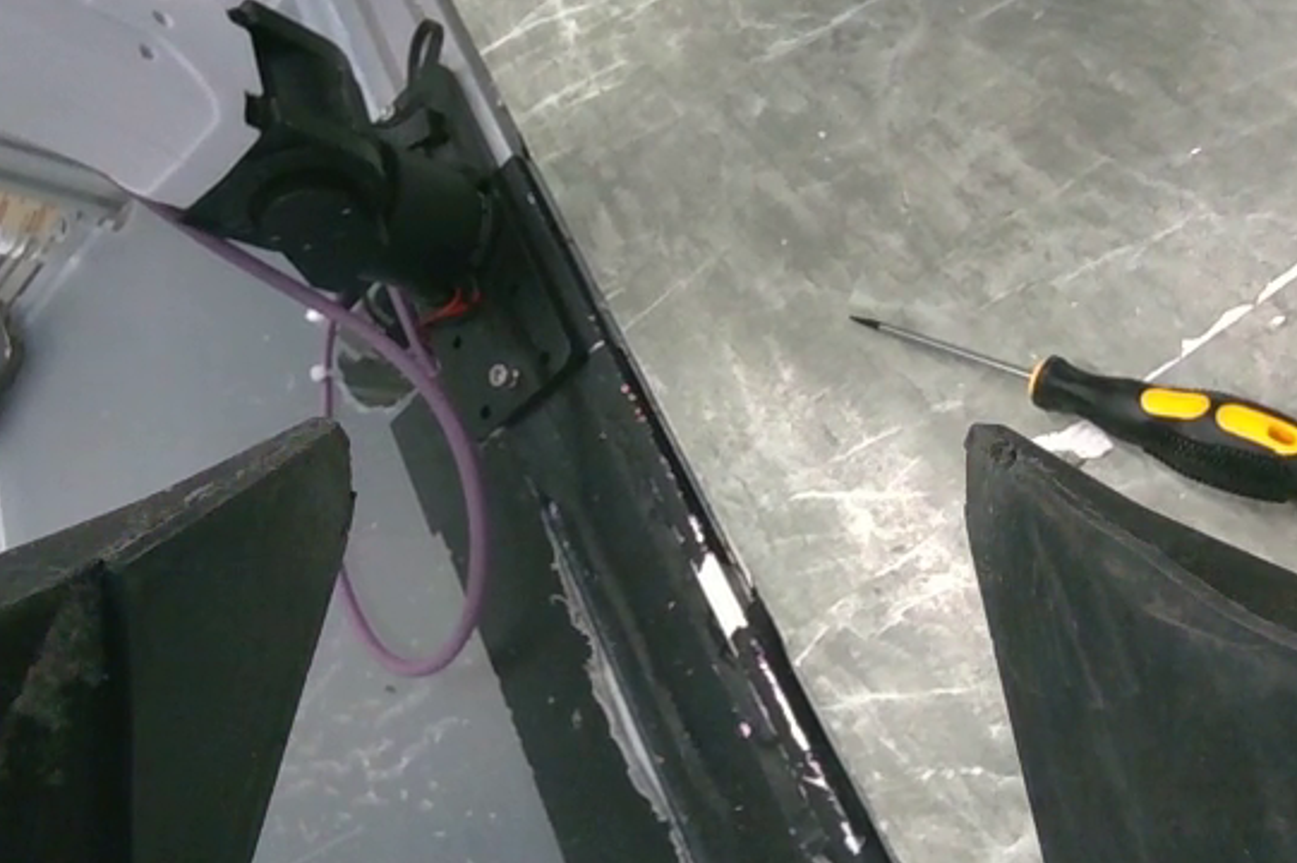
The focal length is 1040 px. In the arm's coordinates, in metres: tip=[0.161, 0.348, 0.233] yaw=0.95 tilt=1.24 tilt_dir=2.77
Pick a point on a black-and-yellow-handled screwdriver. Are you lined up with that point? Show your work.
Black-and-yellow-handled screwdriver: pixel (1221, 437)
Going straight down, the gripper lands at: (1087, 538)
Gap right in the picture ≈ 0.045 m
Gap up in the picture ≈ 0.023 m
Picture right, in the arm's axes = (cos(yaw), sin(yaw)) = (cos(0.95), sin(0.95)) = (0.582, 0.813)
Picture up, in the arm's axes = (-sin(yaw), cos(yaw)) = (-0.813, 0.582)
Move = gap right × picture right + gap up × picture up = 0.045 × (0.582, 0.813) + 0.023 × (-0.813, 0.582) = (0.007, 0.050) m
Target = tip + move = (0.161, 0.348) + (0.007, 0.050) = (0.168, 0.398) m
Distance to move = √(0.007² + 0.050²) = 0.050 m
Lined up (within 0.02 m)? 0.050 ≥ 0.02, so no
